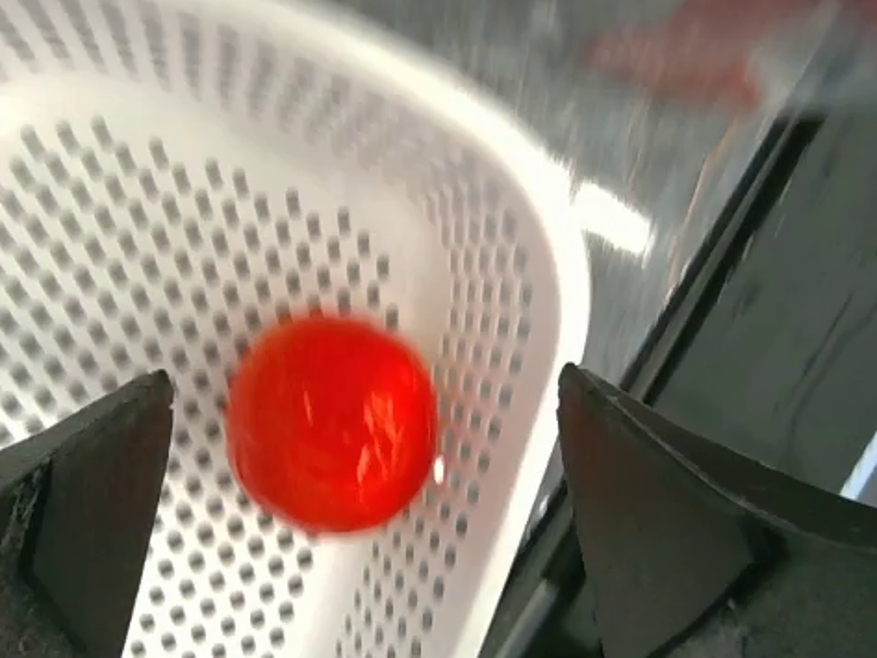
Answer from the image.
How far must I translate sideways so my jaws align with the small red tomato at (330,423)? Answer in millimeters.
Measured left/right from the fingertips, the small red tomato at (330,423) sits 11 mm left.
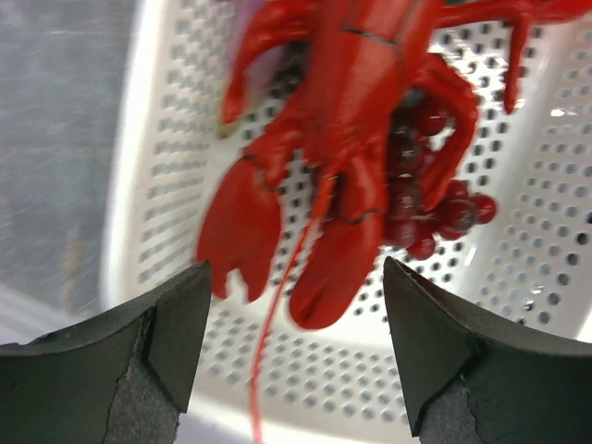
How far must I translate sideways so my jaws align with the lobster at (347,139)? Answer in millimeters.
Measured left/right from the fingertips, the lobster at (347,139) sits 22 mm right.
